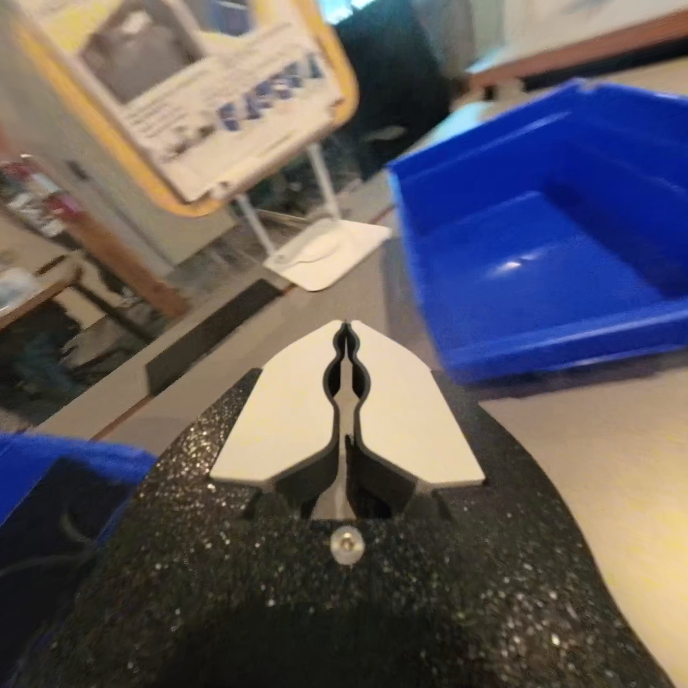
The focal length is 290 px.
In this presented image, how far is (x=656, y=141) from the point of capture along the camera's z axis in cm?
23.3

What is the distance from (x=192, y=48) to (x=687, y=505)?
0.591m

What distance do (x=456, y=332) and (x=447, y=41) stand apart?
439.8 centimetres

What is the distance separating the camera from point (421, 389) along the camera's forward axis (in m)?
0.089

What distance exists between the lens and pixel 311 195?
2997 mm

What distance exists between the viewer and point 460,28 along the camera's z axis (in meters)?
3.028

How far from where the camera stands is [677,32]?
438 mm

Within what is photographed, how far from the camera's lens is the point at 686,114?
0.682ft

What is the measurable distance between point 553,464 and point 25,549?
39.4cm

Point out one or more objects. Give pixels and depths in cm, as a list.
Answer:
- white stand [208,96]: 35.4 cm
- grey table [558,447]: 18.9 cm

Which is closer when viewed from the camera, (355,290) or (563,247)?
(563,247)

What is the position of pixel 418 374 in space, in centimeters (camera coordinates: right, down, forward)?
(2.4, 1.0, 9.4)

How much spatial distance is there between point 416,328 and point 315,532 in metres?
0.272

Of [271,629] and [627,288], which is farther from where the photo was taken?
[627,288]

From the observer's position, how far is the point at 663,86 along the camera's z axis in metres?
0.421

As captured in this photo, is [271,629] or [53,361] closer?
[271,629]

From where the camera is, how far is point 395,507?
0.073 meters

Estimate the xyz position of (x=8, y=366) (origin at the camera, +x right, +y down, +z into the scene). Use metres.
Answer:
(-1.804, 0.122, 1.554)
